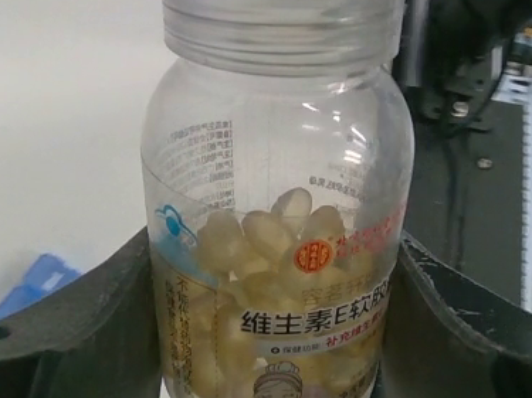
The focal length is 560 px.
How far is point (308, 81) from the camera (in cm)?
8.6
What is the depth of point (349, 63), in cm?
8.6
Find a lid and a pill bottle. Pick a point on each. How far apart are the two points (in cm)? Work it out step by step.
Lid: pixel (268, 7), depth ≈ 7.9 cm
Pill bottle: pixel (277, 146), depth ≈ 8.8 cm
Difference across the image ≈ 2.0 cm
Depth difference = 8.8 − 7.9 = 0.9 cm
Distance = √(difference across the image² + depth difference²) = √(2.0² + 0.9²) = 2.2 cm
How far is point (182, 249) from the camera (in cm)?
9.9
